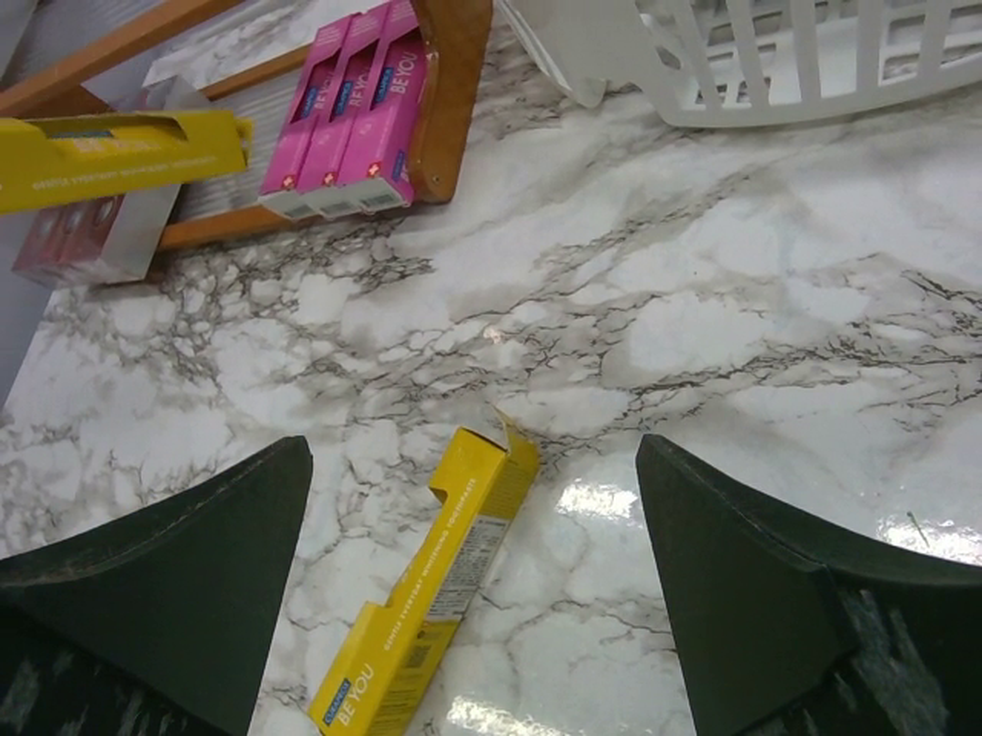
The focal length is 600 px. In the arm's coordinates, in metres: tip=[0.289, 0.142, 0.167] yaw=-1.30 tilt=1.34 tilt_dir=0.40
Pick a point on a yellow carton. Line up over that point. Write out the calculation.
Yellow carton: pixel (59, 160)
Where the gripper would land: (647, 539)
Error right in the image ≈ -0.213 m
Error up in the image ≈ 0.171 m
Image right, in the arm's axes = (cos(yaw), sin(yaw)) = (cos(-1.30), sin(-1.30)) = (0.267, -0.964)
Image up, in the arm's axes = (-sin(yaw), cos(yaw)) = (0.964, 0.267)
Move = error right × image right + error up × image up = -0.213 × (0.267, -0.964) + 0.171 × (0.964, 0.267) = (0.108, 0.251) m
Goal = tip + move = (0.289, 0.142) + (0.108, 0.251) = (0.397, 0.393) m
Length of the move = √(0.108² + 0.251²) = 0.273 m
Already lined up (within 0.02 m)? 0.273 ≥ 0.02, so no
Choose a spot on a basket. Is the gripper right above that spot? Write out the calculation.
Basket: pixel (580, 42)
Where the gripper would land: (647, 539)
Error right in the image ≈ 0.018 m, after correcting for the viewing angle (in raw pixels, the point is left of the landing spot)
Error up in the image ≈ 0.221 m
Image right, in the arm's axes = (cos(yaw), sin(yaw)) = (cos(-1.30), sin(-1.30)) = (0.267, -0.964)
Image up, in the arm's axes = (-sin(yaw), cos(yaw)) = (0.964, 0.267)
Move = error right × image right + error up × image up = 0.018 × (0.267, -0.964) + 0.221 × (0.964, 0.267) = (0.218, 0.042) m
Goal = tip + move = (0.289, 0.142) + (0.218, 0.042) = (0.507, 0.184) m
Length of the move = √(0.218² + 0.042²) = 0.222 m
Lined up (within 0.02 m)? 0.222 ≥ 0.02, so no
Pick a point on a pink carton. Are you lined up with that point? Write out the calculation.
Pink carton: pixel (278, 192)
Where the gripper would land: (647, 539)
Error right in the image ≈ -0.207 m
Error up in the image ≈ 0.239 m
Image right, in the arm's axes = (cos(yaw), sin(yaw)) = (cos(-1.30), sin(-1.30)) = (0.267, -0.964)
Image up, in the arm's axes = (-sin(yaw), cos(yaw)) = (0.964, 0.267)
Move = error right × image right + error up × image up = -0.207 × (0.267, -0.964) + 0.239 × (0.964, 0.267) = (0.175, 0.263) m
Goal = tip + move = (0.289, 0.142) + (0.175, 0.263) = (0.464, 0.405) m
Length of the move = √(0.175² + 0.263²) = 0.316 m
Lined up (within 0.02 m)? 0.316 ≥ 0.02, so no
